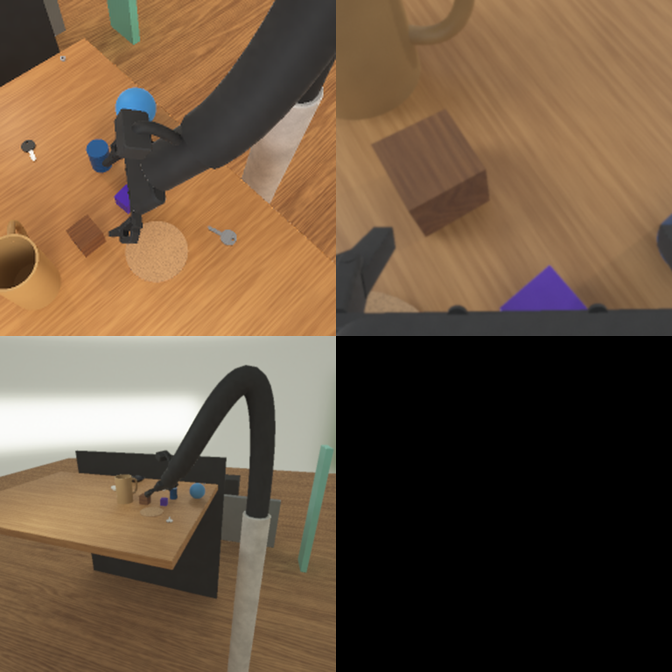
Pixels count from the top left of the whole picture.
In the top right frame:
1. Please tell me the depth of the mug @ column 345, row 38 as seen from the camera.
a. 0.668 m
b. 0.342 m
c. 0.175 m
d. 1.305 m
c
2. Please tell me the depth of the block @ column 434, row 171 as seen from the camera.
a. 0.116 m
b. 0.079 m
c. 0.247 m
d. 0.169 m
d
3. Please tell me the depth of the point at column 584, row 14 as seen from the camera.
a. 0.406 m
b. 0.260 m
b
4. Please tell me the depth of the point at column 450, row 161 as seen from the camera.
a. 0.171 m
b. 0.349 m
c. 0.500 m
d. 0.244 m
a
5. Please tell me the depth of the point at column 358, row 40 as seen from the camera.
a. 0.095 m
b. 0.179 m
b
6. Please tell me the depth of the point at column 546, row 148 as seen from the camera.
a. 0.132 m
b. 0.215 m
b
